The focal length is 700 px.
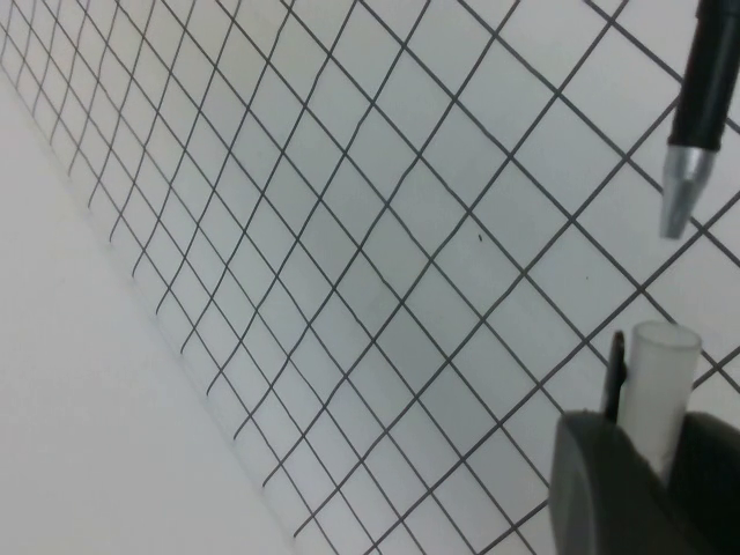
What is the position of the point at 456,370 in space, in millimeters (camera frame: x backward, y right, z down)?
(-436, 56, 52)

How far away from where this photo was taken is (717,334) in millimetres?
327

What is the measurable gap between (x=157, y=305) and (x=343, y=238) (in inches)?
9.87

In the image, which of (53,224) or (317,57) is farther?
(53,224)

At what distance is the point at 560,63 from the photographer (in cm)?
35.6

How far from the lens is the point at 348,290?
1.622 feet

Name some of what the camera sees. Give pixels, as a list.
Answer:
- cap (659, 389)
- pen (707, 81)

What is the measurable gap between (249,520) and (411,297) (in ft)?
0.748

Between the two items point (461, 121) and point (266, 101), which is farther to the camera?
point (266, 101)

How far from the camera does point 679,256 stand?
33.3cm

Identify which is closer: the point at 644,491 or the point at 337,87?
the point at 644,491

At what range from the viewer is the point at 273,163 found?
0.519m

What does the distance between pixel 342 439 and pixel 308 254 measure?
141mm

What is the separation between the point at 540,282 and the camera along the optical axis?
386 mm

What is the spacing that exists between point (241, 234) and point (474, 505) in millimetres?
275

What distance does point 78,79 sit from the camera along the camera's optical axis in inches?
26.42

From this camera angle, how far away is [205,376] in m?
0.628

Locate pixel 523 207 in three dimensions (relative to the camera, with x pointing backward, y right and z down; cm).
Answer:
(-38.6, 8.7, -4.4)
